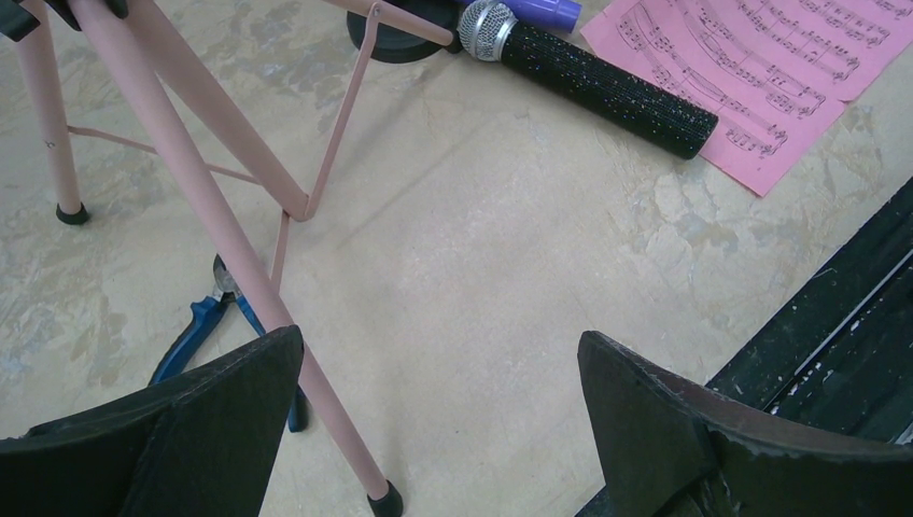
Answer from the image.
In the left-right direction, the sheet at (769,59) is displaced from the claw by 29 cm right.
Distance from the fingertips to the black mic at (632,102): 31 cm.
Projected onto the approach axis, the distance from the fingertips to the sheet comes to 33 cm.
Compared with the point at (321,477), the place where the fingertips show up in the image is higher.
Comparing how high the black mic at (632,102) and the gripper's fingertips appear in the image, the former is higher.
